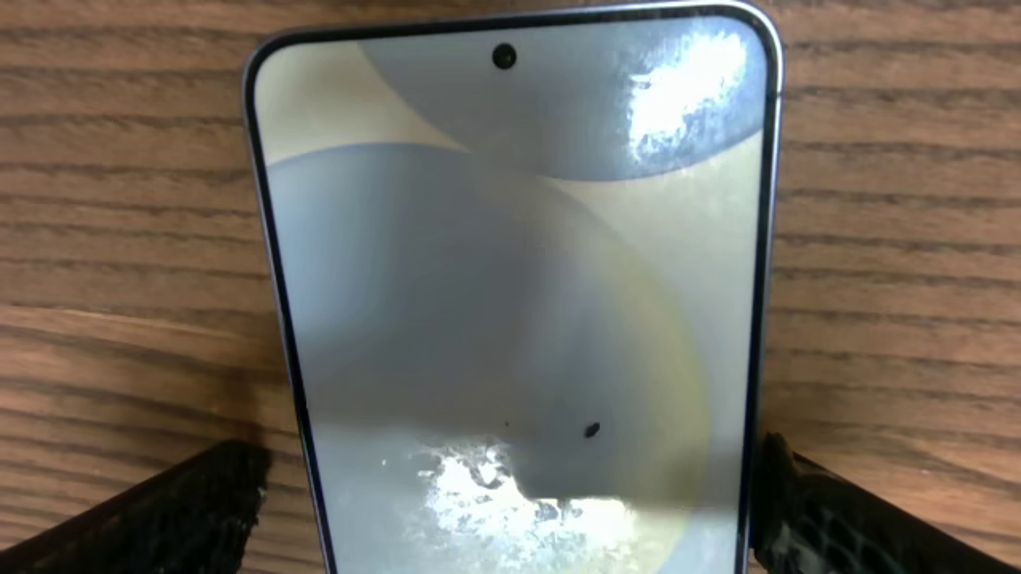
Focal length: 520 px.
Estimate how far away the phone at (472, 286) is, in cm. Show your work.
Actual size ≈ 7.3 cm
Edge pixels: (275, 286), (766, 286)
Size in pixels = 766 − 275 = 491 px
Depth = focal length × actual size ÷ size in pixels = 520 × 7.3 ÷ 491 = 7.7 cm
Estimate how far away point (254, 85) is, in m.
0.07
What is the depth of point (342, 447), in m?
0.09
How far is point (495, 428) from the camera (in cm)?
8.4
